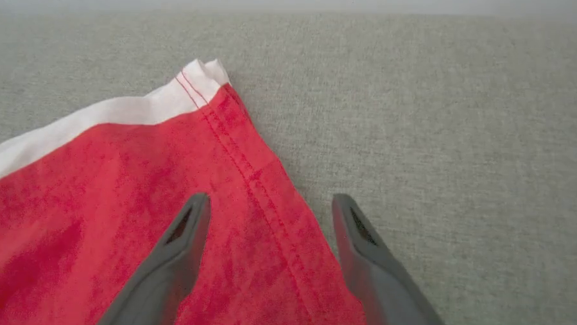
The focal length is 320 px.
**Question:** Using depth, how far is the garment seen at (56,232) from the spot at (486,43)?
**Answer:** 26.1 cm.

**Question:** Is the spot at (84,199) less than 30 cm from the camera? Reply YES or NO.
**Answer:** YES.

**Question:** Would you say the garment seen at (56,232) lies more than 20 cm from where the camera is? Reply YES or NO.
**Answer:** NO.

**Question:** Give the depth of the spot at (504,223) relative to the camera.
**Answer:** 14.2 cm.

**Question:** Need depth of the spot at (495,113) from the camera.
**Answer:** 17.5 cm.

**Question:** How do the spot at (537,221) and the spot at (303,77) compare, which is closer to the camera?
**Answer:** The spot at (537,221).

